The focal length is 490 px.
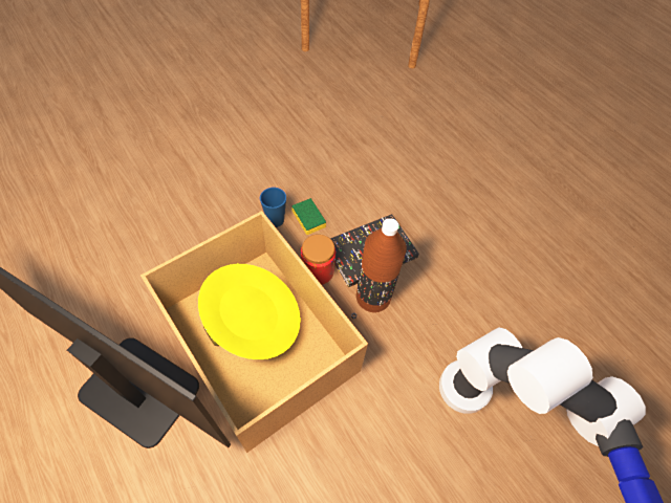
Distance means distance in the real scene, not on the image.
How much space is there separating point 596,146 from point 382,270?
958 mm

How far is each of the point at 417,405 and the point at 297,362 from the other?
0.286 metres

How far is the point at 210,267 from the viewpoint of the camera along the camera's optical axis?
1164mm

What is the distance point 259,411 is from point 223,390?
93 millimetres

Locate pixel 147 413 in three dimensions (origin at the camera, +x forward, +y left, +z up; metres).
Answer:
(1.040, 0.401, -0.345)

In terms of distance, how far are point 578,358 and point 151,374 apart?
25.06 inches

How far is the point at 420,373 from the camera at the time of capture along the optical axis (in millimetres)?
1122

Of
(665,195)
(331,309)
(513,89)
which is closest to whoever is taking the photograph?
(331,309)

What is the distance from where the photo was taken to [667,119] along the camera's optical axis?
1.613 m

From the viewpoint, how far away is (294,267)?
3.686 feet

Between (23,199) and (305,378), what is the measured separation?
92.3 centimetres

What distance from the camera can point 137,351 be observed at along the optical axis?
1.111 m

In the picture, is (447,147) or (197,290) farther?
(447,147)

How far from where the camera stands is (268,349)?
3.451 ft

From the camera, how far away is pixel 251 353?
102.3 cm

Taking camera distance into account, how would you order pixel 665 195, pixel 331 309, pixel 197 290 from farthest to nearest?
pixel 665 195, pixel 197 290, pixel 331 309

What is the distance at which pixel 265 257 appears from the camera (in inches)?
49.82

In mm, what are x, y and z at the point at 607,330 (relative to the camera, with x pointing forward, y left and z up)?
(1199, -668, -194)

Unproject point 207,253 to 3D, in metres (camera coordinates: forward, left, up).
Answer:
(1.113, 0.292, -0.004)

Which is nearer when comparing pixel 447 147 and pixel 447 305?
pixel 447 305

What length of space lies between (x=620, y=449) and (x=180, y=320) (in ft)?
3.046

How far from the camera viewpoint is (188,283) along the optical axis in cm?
115.5

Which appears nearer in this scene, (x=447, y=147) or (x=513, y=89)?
(x=447, y=147)
